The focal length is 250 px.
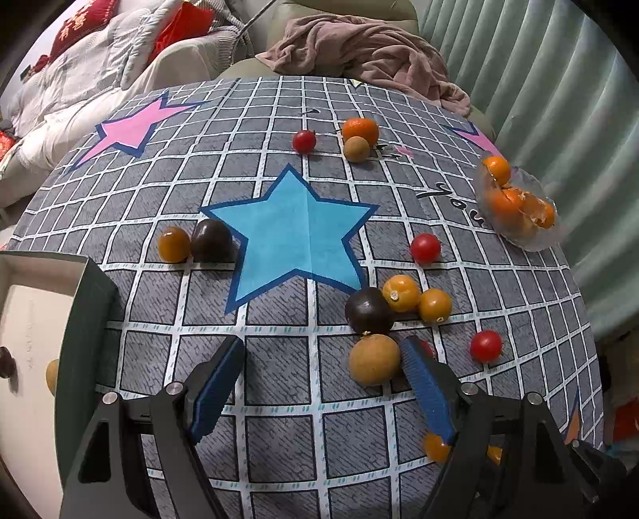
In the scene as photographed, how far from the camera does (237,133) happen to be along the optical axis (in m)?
0.23

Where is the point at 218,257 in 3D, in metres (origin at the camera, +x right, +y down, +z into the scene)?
(-0.063, -0.009, 0.142)

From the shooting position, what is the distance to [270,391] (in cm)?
11.3

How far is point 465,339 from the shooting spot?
0.467 ft

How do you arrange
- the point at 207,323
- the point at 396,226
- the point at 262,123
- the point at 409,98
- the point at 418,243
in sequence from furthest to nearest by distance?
the point at 409,98
the point at 262,123
the point at 396,226
the point at 418,243
the point at 207,323

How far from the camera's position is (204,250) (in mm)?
134

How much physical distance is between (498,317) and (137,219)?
29.7cm

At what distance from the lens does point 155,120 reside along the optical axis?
24.1cm

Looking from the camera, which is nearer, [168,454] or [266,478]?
[168,454]

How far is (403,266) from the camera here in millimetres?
165

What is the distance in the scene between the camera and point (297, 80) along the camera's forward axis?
342 millimetres

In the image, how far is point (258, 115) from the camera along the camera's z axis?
25.3 centimetres

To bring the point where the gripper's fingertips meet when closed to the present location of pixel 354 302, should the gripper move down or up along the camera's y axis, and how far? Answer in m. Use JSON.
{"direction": "up", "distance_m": 0.020}

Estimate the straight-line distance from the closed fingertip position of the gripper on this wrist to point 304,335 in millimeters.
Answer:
10

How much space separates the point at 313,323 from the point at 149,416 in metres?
0.10

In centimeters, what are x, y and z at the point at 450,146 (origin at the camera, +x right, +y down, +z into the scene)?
(18.8, -18.6, 29.1)

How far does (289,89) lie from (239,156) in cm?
22.4

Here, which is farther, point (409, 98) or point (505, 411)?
point (409, 98)

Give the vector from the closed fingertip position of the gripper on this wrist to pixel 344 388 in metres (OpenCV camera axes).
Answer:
(0.012, 0.026, -0.011)

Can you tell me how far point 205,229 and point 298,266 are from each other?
62mm

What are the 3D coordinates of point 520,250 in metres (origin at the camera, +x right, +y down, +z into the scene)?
(0.215, -0.025, 0.203)

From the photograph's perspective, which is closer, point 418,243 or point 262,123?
point 418,243

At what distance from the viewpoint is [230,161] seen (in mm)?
199

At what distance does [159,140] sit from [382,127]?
281mm

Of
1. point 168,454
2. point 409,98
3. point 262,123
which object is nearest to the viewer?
point 168,454

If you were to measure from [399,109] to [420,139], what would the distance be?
0.11 m

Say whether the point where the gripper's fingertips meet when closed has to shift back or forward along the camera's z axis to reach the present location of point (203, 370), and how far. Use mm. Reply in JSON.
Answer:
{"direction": "back", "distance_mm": 47}
